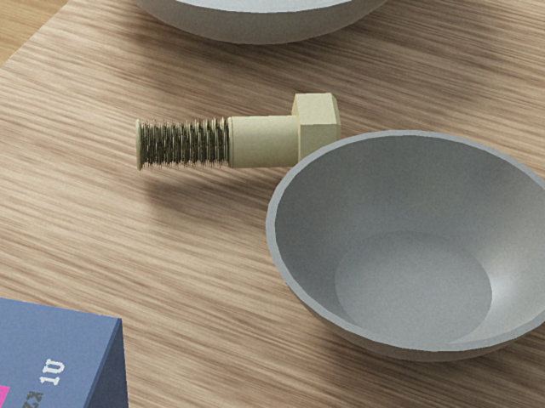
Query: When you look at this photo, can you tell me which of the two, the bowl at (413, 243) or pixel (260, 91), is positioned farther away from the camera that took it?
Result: Pixel (260, 91).
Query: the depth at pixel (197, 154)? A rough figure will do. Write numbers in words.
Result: Forty-five centimetres.
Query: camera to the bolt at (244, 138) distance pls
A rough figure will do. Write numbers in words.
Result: Forty-five centimetres.
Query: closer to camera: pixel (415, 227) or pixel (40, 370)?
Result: Pixel (40, 370).
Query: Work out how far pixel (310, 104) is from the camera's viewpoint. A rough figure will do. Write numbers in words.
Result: Forty-five centimetres.
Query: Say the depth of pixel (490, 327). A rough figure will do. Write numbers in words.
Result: Forty centimetres.
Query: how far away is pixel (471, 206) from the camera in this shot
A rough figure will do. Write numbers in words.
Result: Forty-four centimetres.
